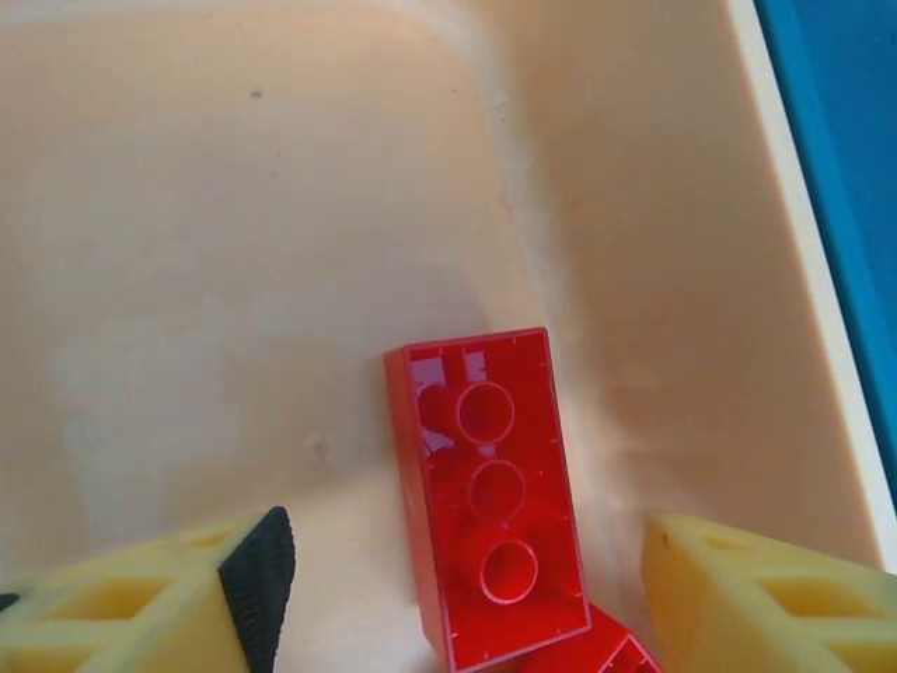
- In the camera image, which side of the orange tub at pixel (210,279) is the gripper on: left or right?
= right
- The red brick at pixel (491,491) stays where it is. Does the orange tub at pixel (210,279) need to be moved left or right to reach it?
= right
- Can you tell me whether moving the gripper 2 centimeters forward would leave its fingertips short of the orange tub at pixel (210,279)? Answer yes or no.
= Yes
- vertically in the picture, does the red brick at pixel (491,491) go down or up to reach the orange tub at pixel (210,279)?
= up
